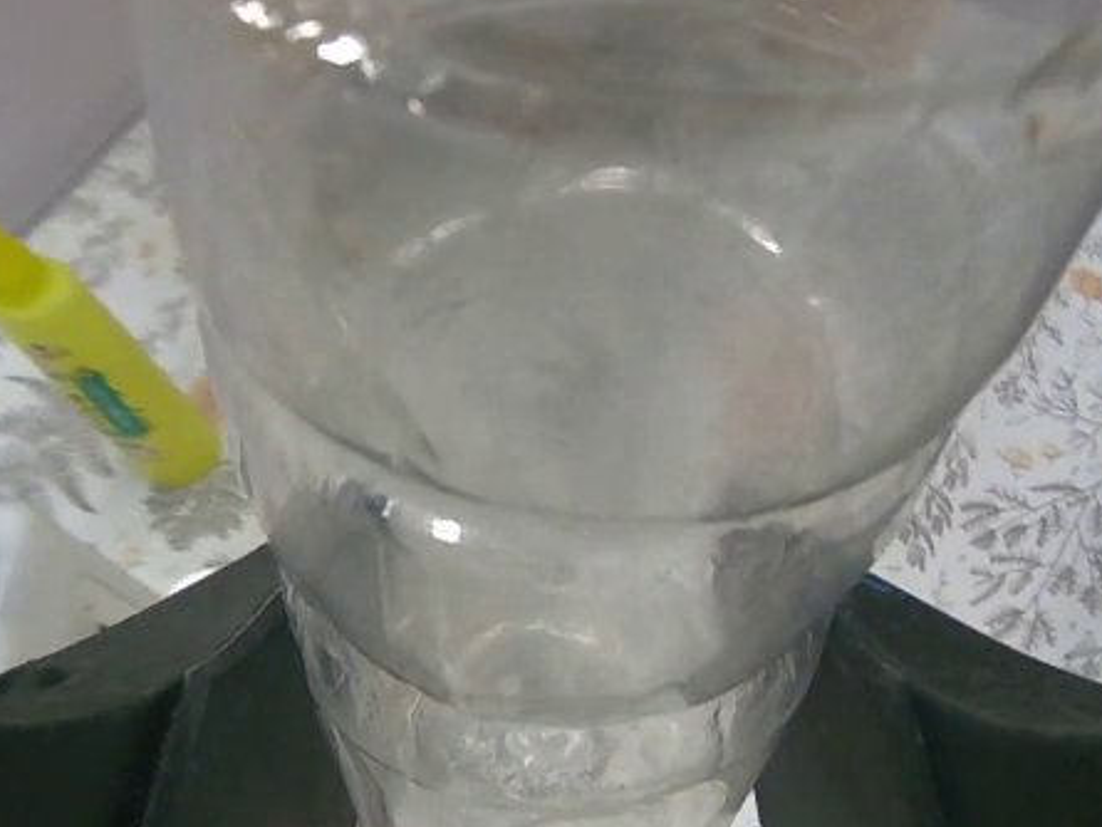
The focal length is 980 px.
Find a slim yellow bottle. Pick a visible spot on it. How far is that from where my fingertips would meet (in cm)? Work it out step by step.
Where the fingertips would meet: at (556, 503), depth ≈ 14.9 cm
Slim yellow bottle: at (30, 295), depth ≈ 38.8 cm
Ahead = object depth - fingertip depth = 38.8 - 14.9 = 23.9 cm
Right of the fingertips ≈ -21.4 cm
Down from the fingertips ≈ -5.4 cm
Straight-line distance = sqrt(ahead^2 + right^2 + down^2) = sqrt(23.9^2 + (-21.4)^2 + (-5.4)^2) = 32.5 cm
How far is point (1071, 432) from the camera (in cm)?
52.8
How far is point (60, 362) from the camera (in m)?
0.417
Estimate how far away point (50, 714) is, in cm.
6.1
